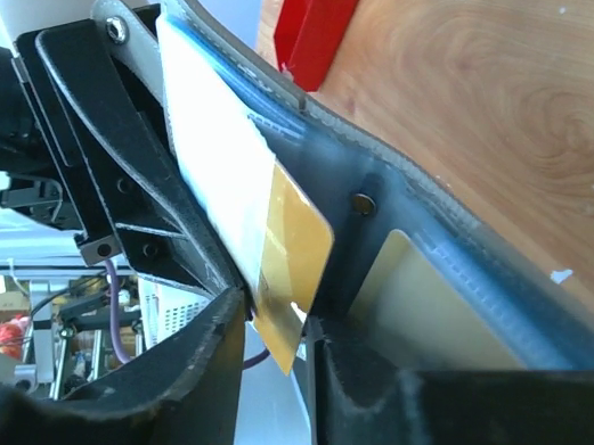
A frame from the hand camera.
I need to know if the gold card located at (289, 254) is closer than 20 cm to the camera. Yes.
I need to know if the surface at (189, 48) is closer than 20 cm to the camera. Yes.
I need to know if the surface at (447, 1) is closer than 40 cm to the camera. Yes.
